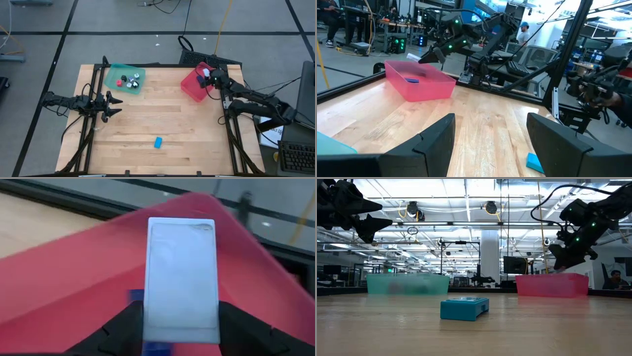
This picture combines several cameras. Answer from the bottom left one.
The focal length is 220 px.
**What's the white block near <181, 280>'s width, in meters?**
0.033 meters

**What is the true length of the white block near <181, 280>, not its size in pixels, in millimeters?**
60 millimeters

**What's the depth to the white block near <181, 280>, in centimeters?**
10.0 centimeters

